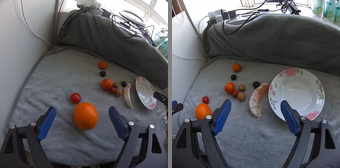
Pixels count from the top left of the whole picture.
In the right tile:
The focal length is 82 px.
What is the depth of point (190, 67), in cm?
36.7
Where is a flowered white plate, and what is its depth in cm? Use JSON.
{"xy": [300, 91], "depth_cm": 23.5}
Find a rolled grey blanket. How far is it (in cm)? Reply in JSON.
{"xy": [280, 40], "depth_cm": 22.3}
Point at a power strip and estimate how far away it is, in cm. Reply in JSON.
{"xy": [216, 16], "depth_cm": 25.3}
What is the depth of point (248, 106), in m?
0.252
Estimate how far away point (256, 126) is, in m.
0.210
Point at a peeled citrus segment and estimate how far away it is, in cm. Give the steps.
Location: (256, 100)
Edges: (252, 114), (262, 83)
Span in pixels = sqrt((262 - 252)^2 + (114 - 83)^2) = 33 px
Actual span ≈ 10.0 cm
Distance = focal length * actual span / span in pixels = 82 * 10.0 / 33 = 24.8 cm
